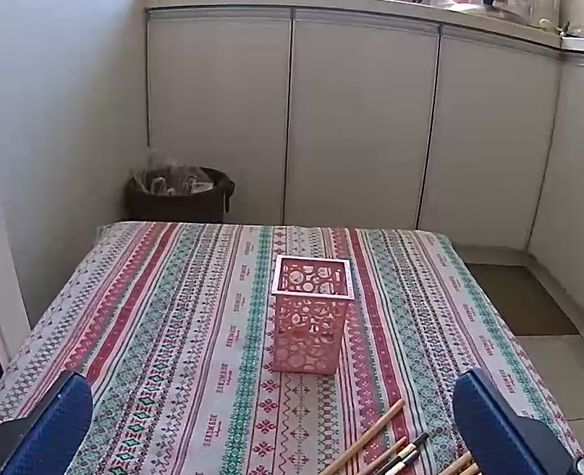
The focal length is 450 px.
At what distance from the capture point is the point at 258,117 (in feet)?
3.899

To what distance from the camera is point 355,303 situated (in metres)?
0.579

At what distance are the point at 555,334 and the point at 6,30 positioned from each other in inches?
53.72

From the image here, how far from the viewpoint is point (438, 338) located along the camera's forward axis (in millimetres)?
516

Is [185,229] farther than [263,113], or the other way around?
[263,113]

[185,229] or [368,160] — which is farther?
[368,160]

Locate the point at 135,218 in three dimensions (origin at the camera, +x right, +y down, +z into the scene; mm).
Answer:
(-387, -49, 1061)

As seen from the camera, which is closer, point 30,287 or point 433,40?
point 30,287

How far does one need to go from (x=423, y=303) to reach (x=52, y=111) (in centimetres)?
67.4

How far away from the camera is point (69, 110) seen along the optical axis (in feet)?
2.396

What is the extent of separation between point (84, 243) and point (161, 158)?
443 mm

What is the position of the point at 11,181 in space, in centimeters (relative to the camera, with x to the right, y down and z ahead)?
(-41.7, -8.7, 57.0)

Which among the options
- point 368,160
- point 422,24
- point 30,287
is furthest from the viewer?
point 368,160

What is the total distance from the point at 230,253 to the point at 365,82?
70.5cm

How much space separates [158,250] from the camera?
0.668m

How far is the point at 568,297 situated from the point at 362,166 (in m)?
0.721

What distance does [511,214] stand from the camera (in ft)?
4.231

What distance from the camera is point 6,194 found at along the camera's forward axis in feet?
1.824

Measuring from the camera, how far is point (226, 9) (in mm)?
1067

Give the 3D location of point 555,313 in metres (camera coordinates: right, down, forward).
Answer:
(0.772, 0.216, 1.128)

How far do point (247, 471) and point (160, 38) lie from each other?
110.9cm

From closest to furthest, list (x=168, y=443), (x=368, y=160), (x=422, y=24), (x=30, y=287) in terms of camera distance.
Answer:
1. (x=168, y=443)
2. (x=30, y=287)
3. (x=422, y=24)
4. (x=368, y=160)

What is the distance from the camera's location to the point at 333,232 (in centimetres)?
77.1
